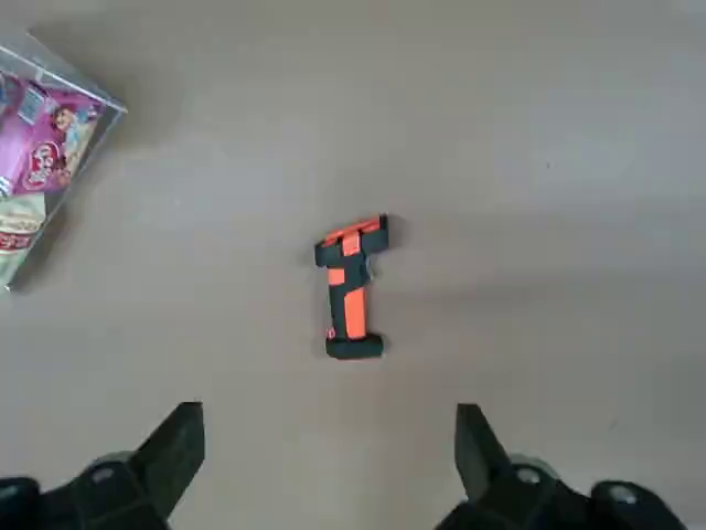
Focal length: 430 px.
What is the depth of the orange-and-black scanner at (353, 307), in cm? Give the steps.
Real span ≈ 18.2 cm
Opposite edges: (350, 226), (356, 358)
Apparent span = √((356 − 350)² + (358 − 226)²) = 132 px
Depth = focal length × real span ÷ apparent span = 430 × 18.2 ÷ 132 = 59.3 cm
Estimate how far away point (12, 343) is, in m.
0.629
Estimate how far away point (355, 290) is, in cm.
56.8
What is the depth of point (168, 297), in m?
0.614
